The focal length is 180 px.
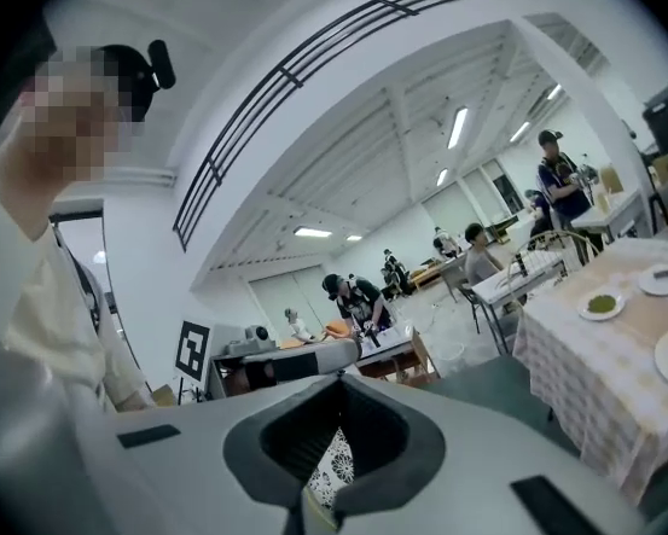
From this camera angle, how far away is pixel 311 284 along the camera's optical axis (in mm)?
5464

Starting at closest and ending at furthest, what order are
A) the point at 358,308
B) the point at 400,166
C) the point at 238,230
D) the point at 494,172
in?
the point at 358,308 → the point at 238,230 → the point at 400,166 → the point at 494,172

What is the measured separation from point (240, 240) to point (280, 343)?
84.97 inches

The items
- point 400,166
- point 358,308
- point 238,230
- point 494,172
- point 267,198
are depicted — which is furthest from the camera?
point 494,172

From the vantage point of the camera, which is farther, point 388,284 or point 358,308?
point 388,284

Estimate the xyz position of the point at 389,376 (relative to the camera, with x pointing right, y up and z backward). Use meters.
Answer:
(0.668, -1.299, -1.905)

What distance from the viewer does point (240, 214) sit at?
1964 millimetres

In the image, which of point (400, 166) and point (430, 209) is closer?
point (400, 166)

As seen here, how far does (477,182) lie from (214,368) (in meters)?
6.541

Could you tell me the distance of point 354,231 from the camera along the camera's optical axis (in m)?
5.339

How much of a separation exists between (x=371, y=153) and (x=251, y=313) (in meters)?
3.498

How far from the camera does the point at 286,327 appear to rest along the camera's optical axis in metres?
3.928

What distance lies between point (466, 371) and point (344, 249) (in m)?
5.177

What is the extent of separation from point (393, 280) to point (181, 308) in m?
5.061

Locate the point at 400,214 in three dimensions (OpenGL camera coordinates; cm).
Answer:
(200.0, 164.5, -530.7)

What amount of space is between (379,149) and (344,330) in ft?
10.324

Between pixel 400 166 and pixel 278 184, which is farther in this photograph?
pixel 400 166

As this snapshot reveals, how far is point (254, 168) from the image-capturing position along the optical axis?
5.608ft

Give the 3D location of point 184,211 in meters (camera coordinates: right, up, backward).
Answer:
(-2.630, 1.037, -2.691)

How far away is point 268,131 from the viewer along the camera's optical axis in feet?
5.243

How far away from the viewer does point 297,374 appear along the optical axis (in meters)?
0.139

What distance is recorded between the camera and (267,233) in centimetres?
318.3

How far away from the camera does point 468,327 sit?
203.6cm
